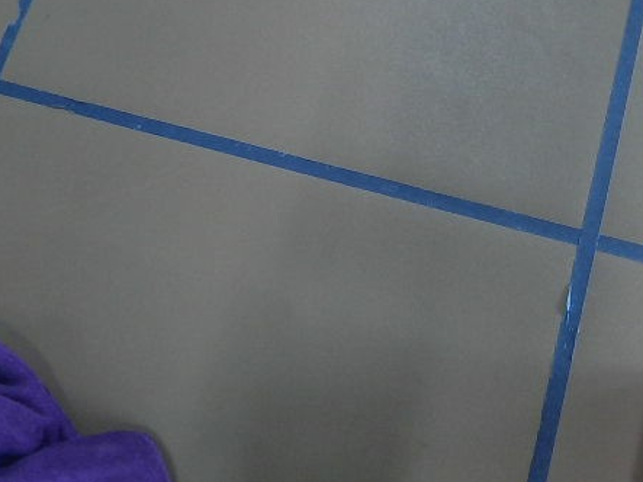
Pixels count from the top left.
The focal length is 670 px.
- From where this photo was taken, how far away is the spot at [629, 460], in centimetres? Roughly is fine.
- approx. 37 cm
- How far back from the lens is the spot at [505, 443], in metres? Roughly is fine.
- approx. 0.38 m
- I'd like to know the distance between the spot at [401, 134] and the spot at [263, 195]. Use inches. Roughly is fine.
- approx. 4 in
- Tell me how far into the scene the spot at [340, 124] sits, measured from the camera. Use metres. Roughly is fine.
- approx. 0.42 m
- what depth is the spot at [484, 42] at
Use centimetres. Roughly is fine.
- approx. 42 cm
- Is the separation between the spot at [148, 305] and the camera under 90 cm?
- yep
